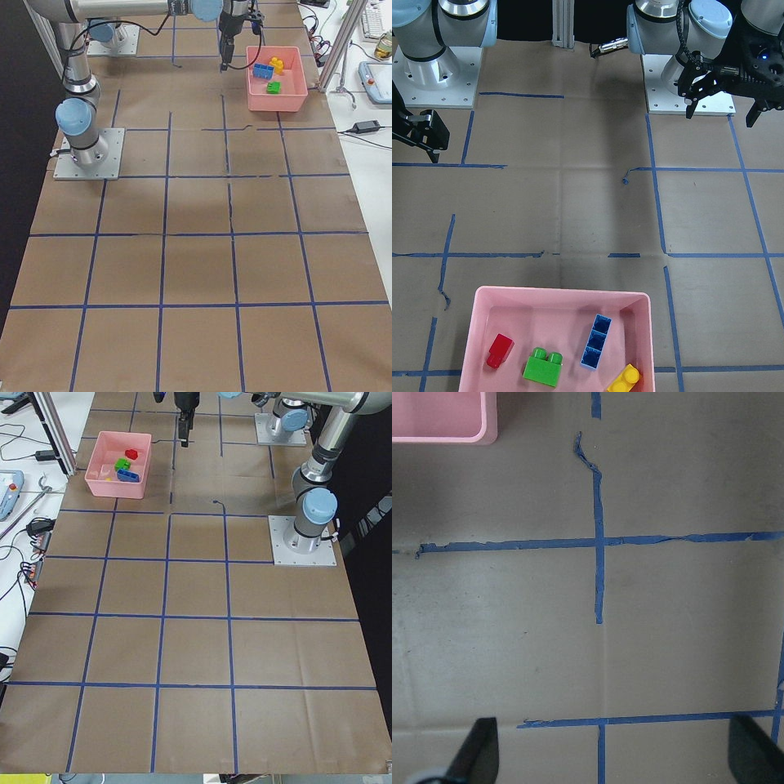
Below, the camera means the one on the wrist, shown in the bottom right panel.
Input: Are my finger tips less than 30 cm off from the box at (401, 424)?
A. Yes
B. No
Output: B.
